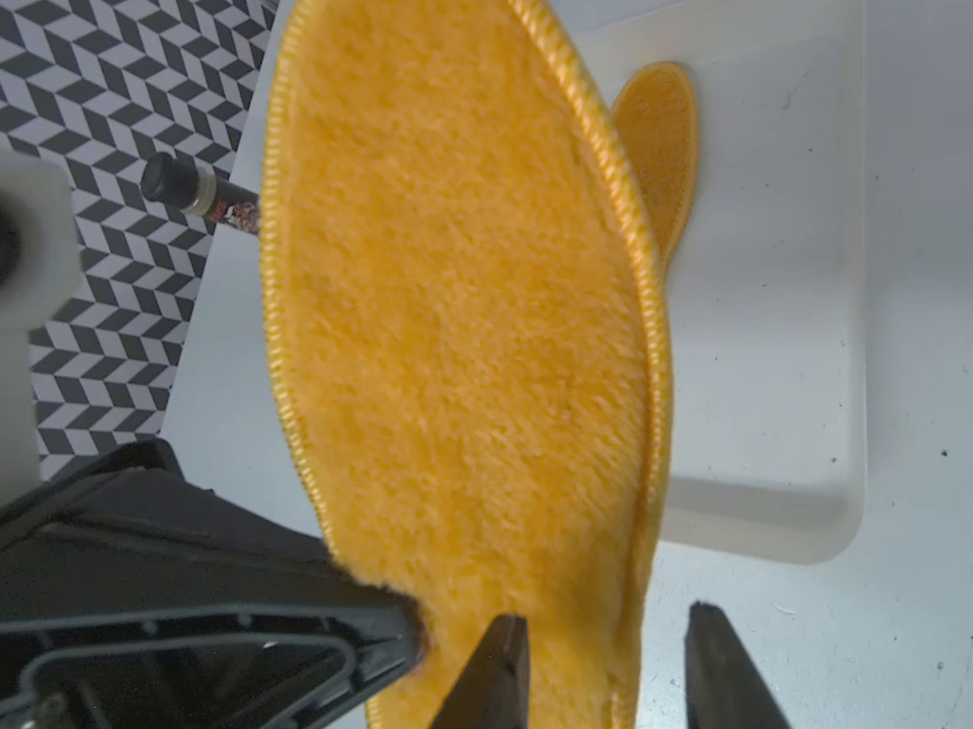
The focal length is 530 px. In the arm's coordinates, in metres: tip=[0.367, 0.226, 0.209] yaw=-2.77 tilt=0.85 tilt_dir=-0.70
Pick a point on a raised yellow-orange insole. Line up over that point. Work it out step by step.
Raised yellow-orange insole: at (461, 281)
Where the gripper would land: (570, 627)
Gap right in the image ~ -0.012 m
Gap up in the image ~ 0.056 m
Image right, in the arm's axes = (cos(yaw), sin(yaw)) = (cos(-2.77), sin(-2.77)) = (-0.932, -0.363)
Image up, in the arm's axes = (-sin(yaw), cos(yaw)) = (0.363, -0.932)
Move = gap right * image right + gap up * image up = -0.012 * (-0.932, -0.363) + 0.056 * (0.363, -0.932) = (0.032, -0.048) m
Target = tip + move = (0.367, 0.226) + (0.032, -0.048) = (0.399, 0.178) m
Distance to move = sqrt(0.032**2 + (-0.048)**2) = 0.058 m
Lined up to begin with (within 0.02 m)? 0.058 >= 0.02, so no
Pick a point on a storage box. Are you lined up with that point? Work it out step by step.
Storage box: at (852, 241)
Where the gripper would land: (570, 627)
Gap right in the image ~ 0.056 m
Gap up in the image ~ 0.133 m
Image right, in the arm's axes = (cos(yaw), sin(yaw)) = (cos(-2.77), sin(-2.77)) = (-0.932, -0.363)
Image up, in the arm's axes = (-sin(yaw), cos(yaw)) = (0.363, -0.932)
Move = gap right * image right + gap up * image up = 0.056 * (-0.932, -0.363) + 0.133 * (0.363, -0.932) = (-0.004, -0.144) m
Target = tip + move = (0.367, 0.226) + (-0.004, -0.144) = (0.363, 0.082) m
Distance to move = sqrt((-0.004)**2 + (-0.144)**2) = 0.144 m
Lined up (within 0.02 m)? 0.144 >= 0.02, so no
